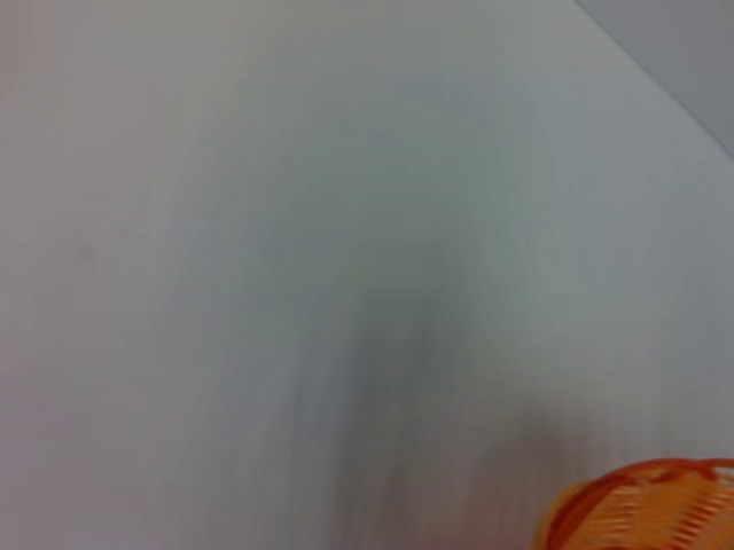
[request] Estimate, in the real 3D scene, the distance from the spot at pixel x=399, y=83 to the spot at pixel x=258, y=252. Measure in centimetres. Round it.
[reply] 10
[request] The spot at pixel x=258, y=252 closer than 34 centimetres to the lens?
[reply] yes
[request] Is the spot at pixel x=217, y=300 or the spot at pixel x=399, y=83 the nearer one?
[reply] spot at pixel x=217, y=300
[request] At what distance from the camera does the spot at pixel x=296, y=304 appear? Measure in centimetres. Round it.
[reply] 21
[request] If I'm looking through this camera, how far away is the spot at pixel x=115, y=38? Measure in centimetres. Round it.
[reply] 19
[request] Compute the norm of the vector from the spot at pixel x=228, y=478 to the spot at pixel x=296, y=304. Measure in centimetres. Round it.
[reply] 5
[request] In this photo, does the spot at pixel x=228, y=478 lie less than 30 centimetres from the point the shot was taken from?
[reply] yes
[request] Estimate the camera's range to the spot at pixel x=212, y=181. Measure in centimetres. Round it.
[reply] 20
